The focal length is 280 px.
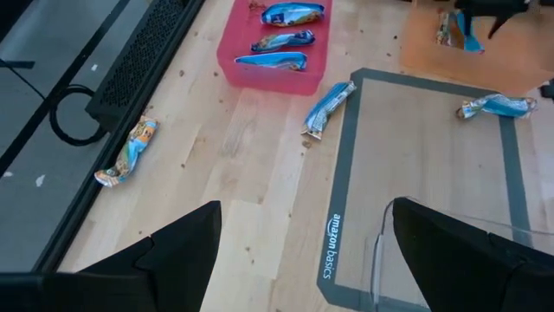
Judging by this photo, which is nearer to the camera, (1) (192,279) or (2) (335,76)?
(1) (192,279)

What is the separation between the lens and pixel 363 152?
0.468m

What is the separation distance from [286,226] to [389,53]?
16.00 inches

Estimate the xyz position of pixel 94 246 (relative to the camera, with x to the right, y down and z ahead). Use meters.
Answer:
(-0.268, 0.127, 0.403)

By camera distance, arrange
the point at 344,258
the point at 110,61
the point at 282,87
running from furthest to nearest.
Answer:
1. the point at 110,61
2. the point at 282,87
3. the point at 344,258

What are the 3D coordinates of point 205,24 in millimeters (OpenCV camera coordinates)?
(-157, -286, 595)

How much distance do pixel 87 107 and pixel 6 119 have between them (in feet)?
3.610

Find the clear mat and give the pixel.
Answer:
[338,217]

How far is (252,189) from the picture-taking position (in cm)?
44.0

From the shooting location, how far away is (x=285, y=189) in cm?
44.0

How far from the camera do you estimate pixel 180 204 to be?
1.409 ft

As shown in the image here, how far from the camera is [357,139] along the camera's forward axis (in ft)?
1.571

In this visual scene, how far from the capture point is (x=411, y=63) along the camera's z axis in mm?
539

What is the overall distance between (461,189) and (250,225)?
0.336 m

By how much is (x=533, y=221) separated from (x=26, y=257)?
5.563 ft

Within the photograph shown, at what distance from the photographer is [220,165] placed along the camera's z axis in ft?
1.503

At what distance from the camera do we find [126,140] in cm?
45.3

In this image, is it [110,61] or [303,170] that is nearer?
[303,170]
